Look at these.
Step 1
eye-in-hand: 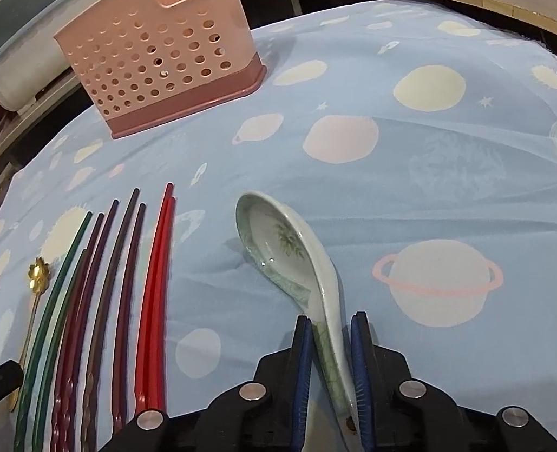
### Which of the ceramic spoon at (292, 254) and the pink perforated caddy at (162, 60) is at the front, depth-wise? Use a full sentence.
The nearer to the camera, of the ceramic spoon at (292, 254) and the pink perforated caddy at (162, 60), is the ceramic spoon.

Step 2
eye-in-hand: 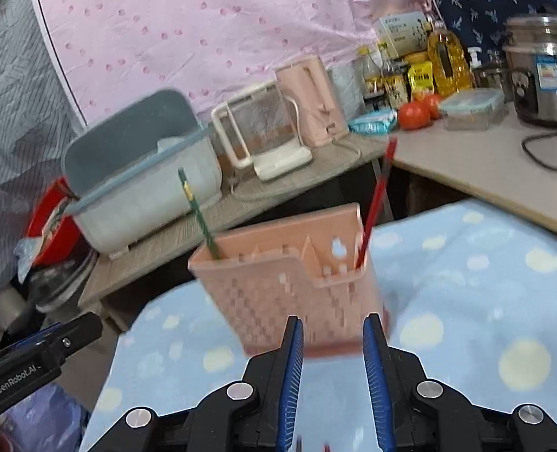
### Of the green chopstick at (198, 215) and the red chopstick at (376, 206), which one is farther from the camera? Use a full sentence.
Between the red chopstick at (376, 206) and the green chopstick at (198, 215), the one lying at greater depth is the green chopstick.

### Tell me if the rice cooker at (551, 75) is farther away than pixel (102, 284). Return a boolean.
False

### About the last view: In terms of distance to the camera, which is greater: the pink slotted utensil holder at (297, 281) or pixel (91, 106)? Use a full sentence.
Of the two, the pink slotted utensil holder at (297, 281) and pixel (91, 106), the farther is pixel (91, 106).

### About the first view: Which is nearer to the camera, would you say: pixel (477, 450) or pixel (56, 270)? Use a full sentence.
Measured from the camera, the closer of pixel (477, 450) and pixel (56, 270) is pixel (477, 450).

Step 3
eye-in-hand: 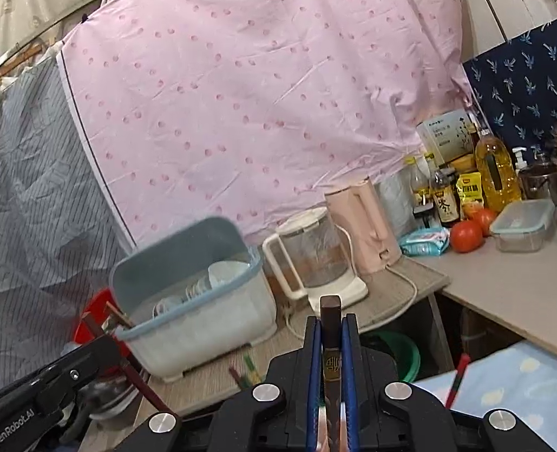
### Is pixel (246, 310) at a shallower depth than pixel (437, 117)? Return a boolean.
True

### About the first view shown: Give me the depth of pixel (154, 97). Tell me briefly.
Pixel (154, 97) is at a depth of 29.8 centimeters.

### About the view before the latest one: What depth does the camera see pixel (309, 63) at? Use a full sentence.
Seen from the camera, pixel (309, 63) lies at a depth of 77.6 centimeters.

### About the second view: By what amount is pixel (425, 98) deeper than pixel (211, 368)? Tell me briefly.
The range offset of pixel (425, 98) beyond pixel (211, 368) is 42.2 centimeters.

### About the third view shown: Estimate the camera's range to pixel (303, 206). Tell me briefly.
The camera sees pixel (303, 206) at a depth of 101.7 centimeters.

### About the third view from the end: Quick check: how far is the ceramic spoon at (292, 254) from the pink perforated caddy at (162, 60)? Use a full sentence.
The direct distance between the ceramic spoon at (292, 254) and the pink perforated caddy at (162, 60) works out to 23.3 centimeters.

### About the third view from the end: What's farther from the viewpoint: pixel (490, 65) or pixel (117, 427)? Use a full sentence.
Of the pair pixel (490, 65) and pixel (117, 427), the one farther out is pixel (490, 65).

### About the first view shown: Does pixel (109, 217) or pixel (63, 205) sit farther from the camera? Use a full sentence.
As for pixel (109, 217) and pixel (63, 205), the farther away is pixel (63, 205).

